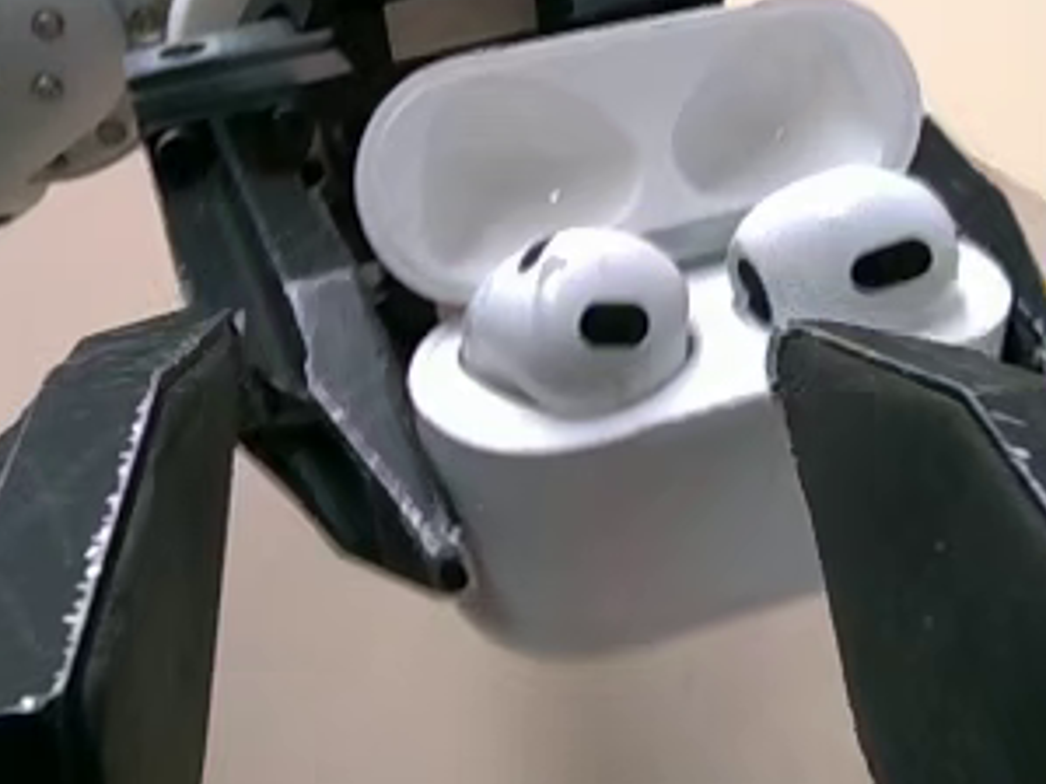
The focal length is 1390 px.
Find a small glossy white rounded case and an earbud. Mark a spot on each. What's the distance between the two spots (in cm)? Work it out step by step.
Small glossy white rounded case: pixel (631, 526), depth ≈ 11.4 cm
Earbud: pixel (578, 323), depth ≈ 10.6 cm
Gap in the image plane ≈ 1.8 cm
Depth gap = 11.4 - 10.6 = 0.8 cm
Total distance = √(gap in the image plane² + depth gap²) = √(1.8² + 0.8²) = 2.0 cm
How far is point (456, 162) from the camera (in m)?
0.121
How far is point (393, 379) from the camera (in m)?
0.128
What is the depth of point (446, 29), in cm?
16.7
